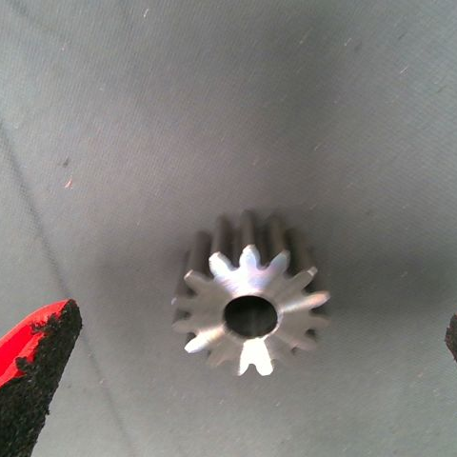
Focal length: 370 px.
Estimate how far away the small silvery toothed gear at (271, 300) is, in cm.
9.6
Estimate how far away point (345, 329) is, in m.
0.13
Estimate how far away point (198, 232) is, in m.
0.11
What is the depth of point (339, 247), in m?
0.12
